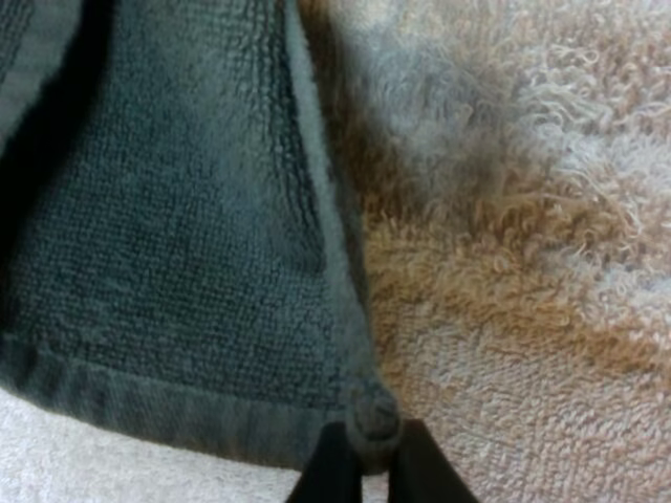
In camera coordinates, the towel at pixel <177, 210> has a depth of 153 millimeters.
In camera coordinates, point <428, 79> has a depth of 167 millimeters.
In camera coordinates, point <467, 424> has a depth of 182 millimeters.
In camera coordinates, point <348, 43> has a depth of 169 millimeters.
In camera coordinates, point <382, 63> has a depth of 168 millimeters.
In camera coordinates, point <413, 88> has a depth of 168 millimeters.
